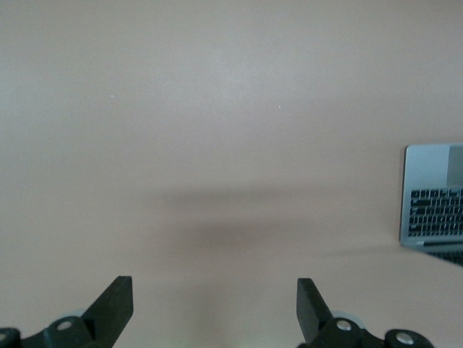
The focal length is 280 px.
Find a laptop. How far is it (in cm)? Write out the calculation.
Pixel: (431, 220)
Endpoints: (431, 144), (431, 254)
Size in pixels = 254 - 144 = 110 px
True size ≈ 23.3 cm
Depth = focal length × true size / size in pixels = 280 × 23.3 / 110 = 59.3 cm
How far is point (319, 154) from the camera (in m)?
0.563
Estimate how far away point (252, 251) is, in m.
0.601
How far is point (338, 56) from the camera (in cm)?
53.0
